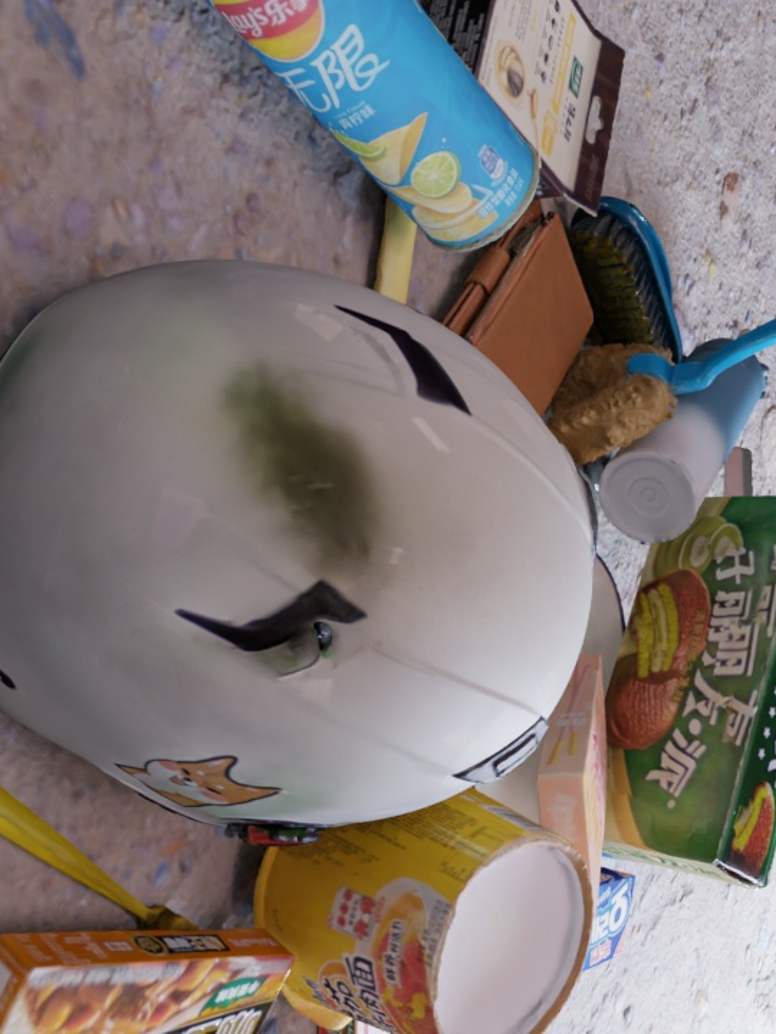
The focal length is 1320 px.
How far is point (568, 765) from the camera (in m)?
0.717
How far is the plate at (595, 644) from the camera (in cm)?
80.8
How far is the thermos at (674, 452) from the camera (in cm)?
89.4
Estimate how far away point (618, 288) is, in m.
0.821
